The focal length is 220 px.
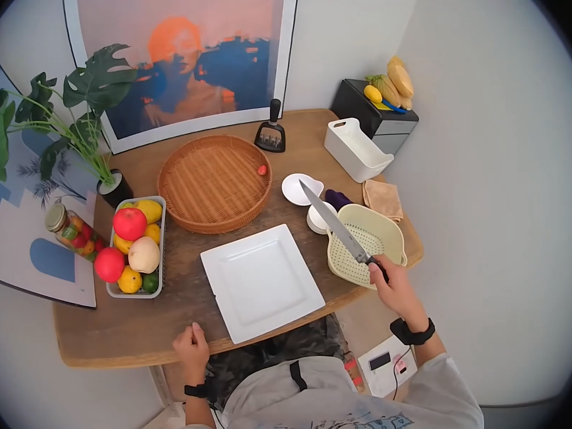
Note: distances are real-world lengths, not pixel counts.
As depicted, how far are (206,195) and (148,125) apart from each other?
36.4 centimetres

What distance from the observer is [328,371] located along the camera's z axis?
0.44m

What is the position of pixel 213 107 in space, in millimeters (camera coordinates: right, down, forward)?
(-252, -382, 685)

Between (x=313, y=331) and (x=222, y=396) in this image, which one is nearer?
(x=222, y=396)

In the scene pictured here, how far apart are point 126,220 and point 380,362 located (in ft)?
4.61

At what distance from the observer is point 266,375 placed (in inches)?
17.66

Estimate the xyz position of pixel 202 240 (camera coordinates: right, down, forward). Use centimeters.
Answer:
(-22.1, 6.9, 55.1)

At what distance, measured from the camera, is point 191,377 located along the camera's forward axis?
34.3 cm

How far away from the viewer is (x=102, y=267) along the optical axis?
0.34 metres

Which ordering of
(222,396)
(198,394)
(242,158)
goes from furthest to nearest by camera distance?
(242,158)
(222,396)
(198,394)

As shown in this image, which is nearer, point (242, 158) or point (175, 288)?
point (175, 288)

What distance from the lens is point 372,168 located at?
25.85 inches

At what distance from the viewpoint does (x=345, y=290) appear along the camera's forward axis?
0.55 metres

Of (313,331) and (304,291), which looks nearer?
(304,291)

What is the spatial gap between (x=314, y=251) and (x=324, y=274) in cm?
6.8

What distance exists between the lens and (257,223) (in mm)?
604

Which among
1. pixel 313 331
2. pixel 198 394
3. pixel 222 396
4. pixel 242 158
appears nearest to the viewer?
pixel 198 394

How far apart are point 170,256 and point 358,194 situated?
2.002ft

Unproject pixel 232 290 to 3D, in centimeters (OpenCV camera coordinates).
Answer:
(-12.6, 17.9, 48.7)

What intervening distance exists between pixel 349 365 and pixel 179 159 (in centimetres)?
120.6

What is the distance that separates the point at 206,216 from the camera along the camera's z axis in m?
0.58

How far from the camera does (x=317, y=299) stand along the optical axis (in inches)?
19.69

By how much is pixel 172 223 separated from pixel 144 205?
0.12 metres
